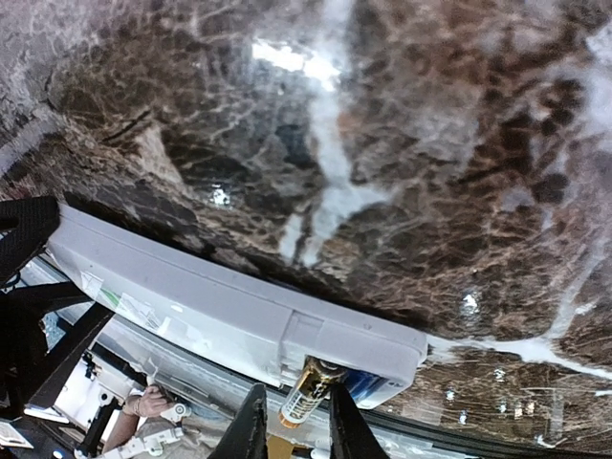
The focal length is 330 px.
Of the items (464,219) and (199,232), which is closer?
(464,219)

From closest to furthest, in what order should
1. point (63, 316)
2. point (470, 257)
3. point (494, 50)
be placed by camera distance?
1. point (494, 50)
2. point (470, 257)
3. point (63, 316)

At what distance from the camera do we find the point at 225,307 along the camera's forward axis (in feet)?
0.25

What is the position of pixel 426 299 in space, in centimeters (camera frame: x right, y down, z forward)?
(2.9, 1.5, 6.8)

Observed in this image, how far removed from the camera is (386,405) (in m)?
0.15

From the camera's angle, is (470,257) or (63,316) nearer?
(470,257)

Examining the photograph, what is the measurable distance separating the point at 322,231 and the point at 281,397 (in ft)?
0.61

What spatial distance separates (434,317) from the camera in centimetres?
7.2

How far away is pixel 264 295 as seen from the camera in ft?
0.25

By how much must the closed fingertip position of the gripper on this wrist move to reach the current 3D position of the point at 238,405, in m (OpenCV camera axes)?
(-0.067, 0.148, 0.240)

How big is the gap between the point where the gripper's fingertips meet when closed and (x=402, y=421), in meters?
0.12

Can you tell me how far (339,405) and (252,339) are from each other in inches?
1.17

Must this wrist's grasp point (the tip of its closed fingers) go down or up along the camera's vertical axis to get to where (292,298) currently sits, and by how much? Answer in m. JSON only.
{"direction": "up", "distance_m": 0.036}

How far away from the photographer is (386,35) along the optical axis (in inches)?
1.28

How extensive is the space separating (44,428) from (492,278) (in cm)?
605.9

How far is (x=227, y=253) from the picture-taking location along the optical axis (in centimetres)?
8.3

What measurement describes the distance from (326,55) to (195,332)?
8.1cm

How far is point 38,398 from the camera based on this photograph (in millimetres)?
106

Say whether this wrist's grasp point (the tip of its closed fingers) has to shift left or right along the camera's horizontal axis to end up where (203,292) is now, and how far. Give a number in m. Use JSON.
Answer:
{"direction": "left", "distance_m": 0.024}

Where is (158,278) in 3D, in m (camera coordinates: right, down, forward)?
(-0.036, 0.013, 0.080)

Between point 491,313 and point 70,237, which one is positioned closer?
point 491,313

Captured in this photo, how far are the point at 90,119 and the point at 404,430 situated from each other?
233mm

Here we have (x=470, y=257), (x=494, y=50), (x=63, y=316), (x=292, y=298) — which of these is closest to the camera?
(x=494, y=50)

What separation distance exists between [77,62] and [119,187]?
0.04 meters

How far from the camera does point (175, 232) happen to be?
8.5cm

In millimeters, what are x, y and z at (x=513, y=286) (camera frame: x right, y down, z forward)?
(43, 11, 54)

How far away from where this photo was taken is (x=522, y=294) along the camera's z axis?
2.17 inches
